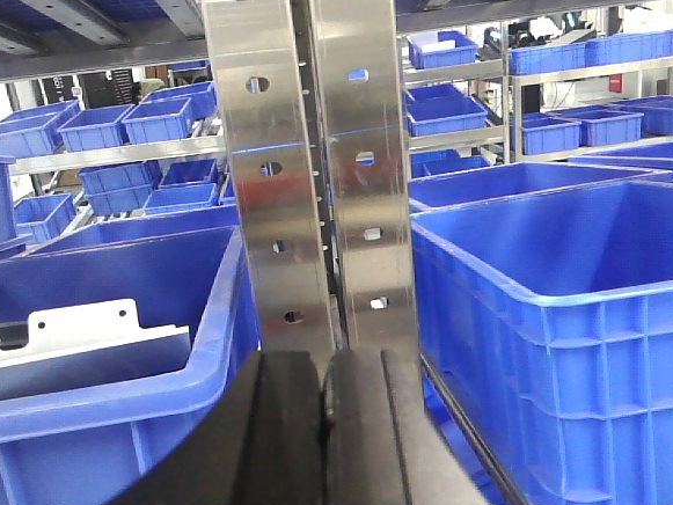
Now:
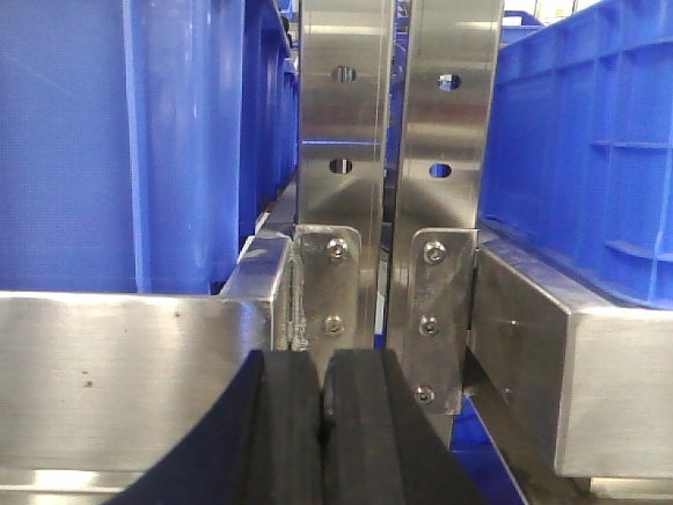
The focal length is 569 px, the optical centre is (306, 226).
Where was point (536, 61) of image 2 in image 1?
[457, 277]
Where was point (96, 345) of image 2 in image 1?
out of view
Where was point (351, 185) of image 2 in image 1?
hidden
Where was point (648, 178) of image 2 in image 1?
[548, 434]
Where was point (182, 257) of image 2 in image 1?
out of view
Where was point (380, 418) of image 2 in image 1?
on the gripper
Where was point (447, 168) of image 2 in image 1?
hidden
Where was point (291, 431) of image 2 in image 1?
on the gripper
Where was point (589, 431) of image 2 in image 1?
out of view
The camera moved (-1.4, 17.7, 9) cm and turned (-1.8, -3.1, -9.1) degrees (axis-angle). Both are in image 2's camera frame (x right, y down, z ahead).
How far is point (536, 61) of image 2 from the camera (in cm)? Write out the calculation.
Match in image 1: (457, 277)
Lens distortion: small
Corrected for the turn = (457, 277) rotated by (1.8, 3.1, 9.1) degrees = (481, 286)
Disparity in y = 286 - 61 = 225 px
Pixels from centre = 286 - 226 = 60 px
Depth = (focal length * move down - pixels from centre * move ahead) / disparity = (569 * 17.7 - 60 * 9) / 225 = (10071.3 - 540) / 225 = 9531.3 / 225 = 42.4 cm
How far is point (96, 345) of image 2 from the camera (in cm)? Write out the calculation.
Match in image 1: out of view, so can't triangulate
Depth by eye ≈ 22.0 cm
